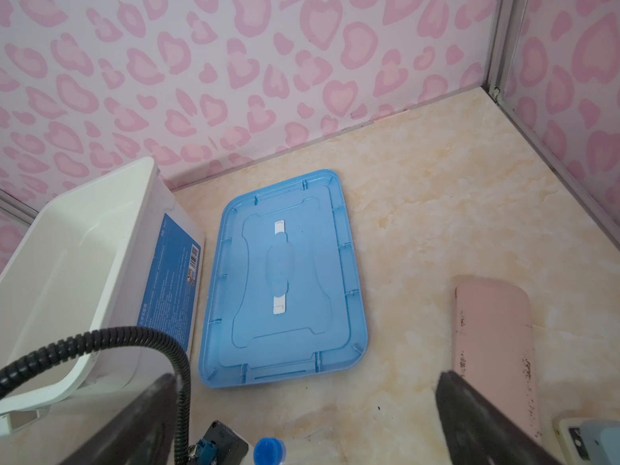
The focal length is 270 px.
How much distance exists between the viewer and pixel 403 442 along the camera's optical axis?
0.899ft

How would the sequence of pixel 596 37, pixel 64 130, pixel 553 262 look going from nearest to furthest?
pixel 553 262
pixel 596 37
pixel 64 130

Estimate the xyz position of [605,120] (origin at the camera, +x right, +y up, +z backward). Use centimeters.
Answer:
(38.6, 13.6, -35.5)

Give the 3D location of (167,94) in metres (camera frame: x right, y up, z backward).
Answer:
(-0.290, 0.261, -0.540)

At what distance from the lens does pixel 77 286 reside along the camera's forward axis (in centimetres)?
45.2

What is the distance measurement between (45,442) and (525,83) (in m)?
0.971

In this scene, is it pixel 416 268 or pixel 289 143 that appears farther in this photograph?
pixel 289 143

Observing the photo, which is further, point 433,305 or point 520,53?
point 520,53

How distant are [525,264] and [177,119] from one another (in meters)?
0.660

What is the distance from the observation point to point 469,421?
75 millimetres

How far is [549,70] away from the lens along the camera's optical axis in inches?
16.75

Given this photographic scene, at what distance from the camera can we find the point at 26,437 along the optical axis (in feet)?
1.379

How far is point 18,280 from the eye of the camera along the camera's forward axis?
1.266ft

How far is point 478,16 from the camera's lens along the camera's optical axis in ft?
1.544

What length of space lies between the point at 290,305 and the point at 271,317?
0.032 meters

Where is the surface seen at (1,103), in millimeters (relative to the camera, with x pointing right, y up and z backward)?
(-625, 244, -534)

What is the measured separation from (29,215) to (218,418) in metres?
0.824

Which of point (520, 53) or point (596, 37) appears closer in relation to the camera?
point (596, 37)

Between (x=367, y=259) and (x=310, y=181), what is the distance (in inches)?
7.79

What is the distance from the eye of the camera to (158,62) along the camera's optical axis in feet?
1.631

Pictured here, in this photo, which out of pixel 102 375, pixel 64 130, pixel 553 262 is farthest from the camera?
pixel 64 130

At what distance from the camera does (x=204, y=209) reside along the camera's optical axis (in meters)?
0.592

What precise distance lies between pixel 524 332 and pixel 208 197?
588 millimetres
